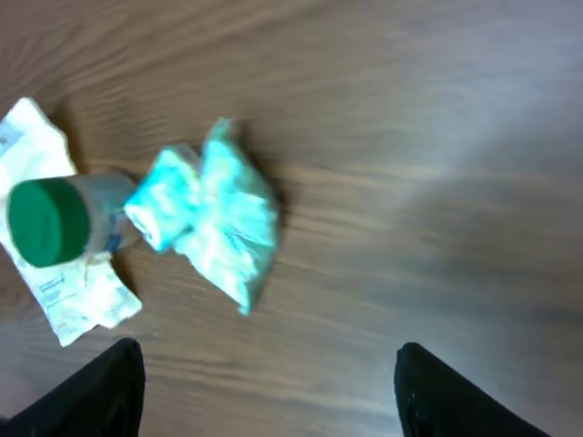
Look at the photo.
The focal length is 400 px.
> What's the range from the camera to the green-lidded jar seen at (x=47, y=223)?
27.3 centimetres
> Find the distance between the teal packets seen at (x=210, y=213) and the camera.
26.5 centimetres
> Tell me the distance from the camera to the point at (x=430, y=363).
7.9 centimetres
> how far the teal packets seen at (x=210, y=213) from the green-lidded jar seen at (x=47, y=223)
11.9 centimetres
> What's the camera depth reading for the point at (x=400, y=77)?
23.3 centimetres
